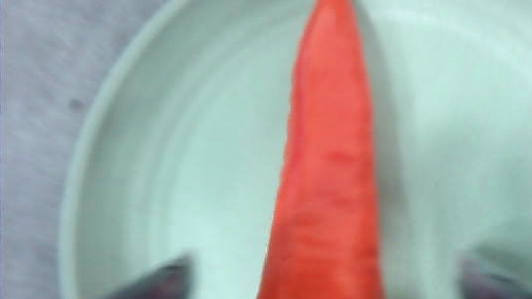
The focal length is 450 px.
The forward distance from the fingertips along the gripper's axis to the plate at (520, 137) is 31 millimetres.
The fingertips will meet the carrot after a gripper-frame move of 1 millimetre left, 14 millimetres up and 5 millimetres back.
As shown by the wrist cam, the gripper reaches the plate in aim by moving up.
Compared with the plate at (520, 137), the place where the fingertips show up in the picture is lower.
